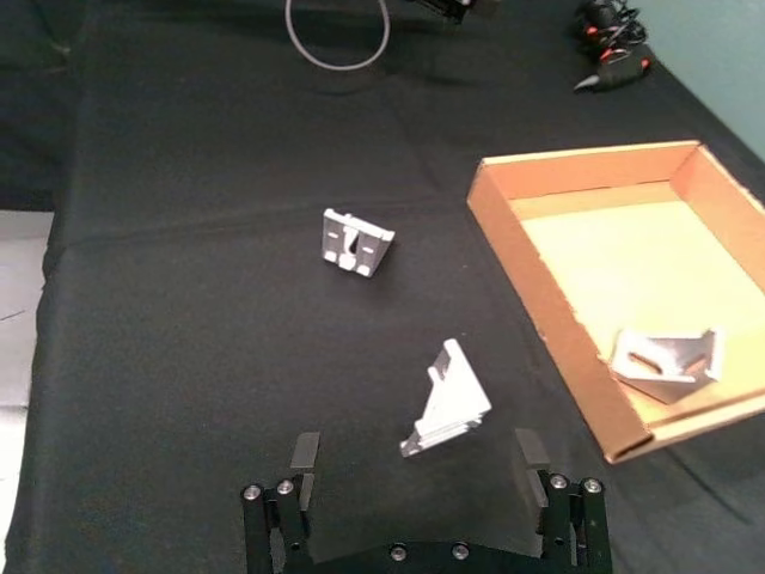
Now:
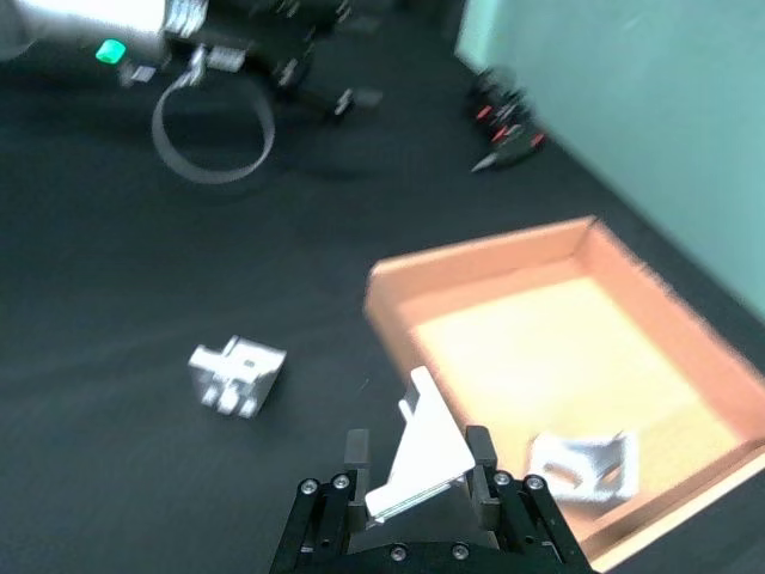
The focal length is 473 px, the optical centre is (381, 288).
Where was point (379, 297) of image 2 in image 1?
[485, 189]
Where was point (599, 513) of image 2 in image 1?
[679, 396]
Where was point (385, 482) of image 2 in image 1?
[482, 346]
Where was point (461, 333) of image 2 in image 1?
[557, 233]
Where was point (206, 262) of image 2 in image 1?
[323, 145]
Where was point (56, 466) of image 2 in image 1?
[209, 293]
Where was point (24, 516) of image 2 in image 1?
[188, 324]
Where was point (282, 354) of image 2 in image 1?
[392, 232]
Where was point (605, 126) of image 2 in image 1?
[714, 62]
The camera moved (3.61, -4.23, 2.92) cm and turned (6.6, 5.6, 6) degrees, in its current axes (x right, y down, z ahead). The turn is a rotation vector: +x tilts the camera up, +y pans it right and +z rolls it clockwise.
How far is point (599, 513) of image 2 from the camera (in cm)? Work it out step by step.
In image 1: (679, 396)
Lens distortion: small
Without the rotation = (679, 396) rotated by (-6.6, -5.6, -6) degrees = (637, 418)
Parallax in y = 418 - 513 = -95 px
Pixels from centre = 418 - 288 = 130 px
Depth = (focal length * move down - pixels from centre * move ahead) / parallax = (473 * (-4.23) - 130 * 2.92) / (-95) = (-2000.79 - 379.6) / (-95) = -2380.39 / (-95) = 25.1 cm
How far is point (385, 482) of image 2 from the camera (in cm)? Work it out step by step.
In image 1: (482, 346)
Lens distortion: small
Without the rotation = (482, 346) rotated by (-6.6, -5.6, -6) degrees = (444, 392)
Parallax in y = 392 - 482 = -90 px
Pixels from centre = 392 - 288 = 104 px
Depth = (focal length * move down - pixels from centre * move ahead) / parallax = (473 * (-4.23) - 104 * 2.92) / (-90) = (-2000.79 - 303.68) / (-90) = -2304.47 / (-90) = 25.6 cm
